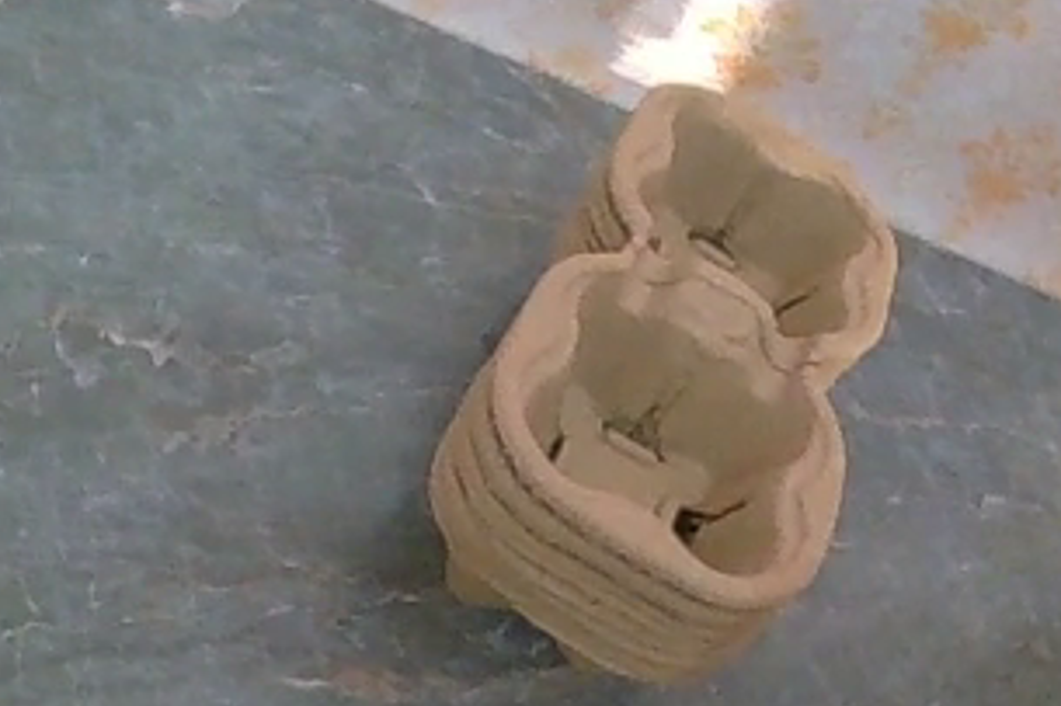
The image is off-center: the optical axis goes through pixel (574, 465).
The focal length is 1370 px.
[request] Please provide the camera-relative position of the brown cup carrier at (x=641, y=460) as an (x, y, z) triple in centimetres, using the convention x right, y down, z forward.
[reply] (2.1, -0.2, 42.7)
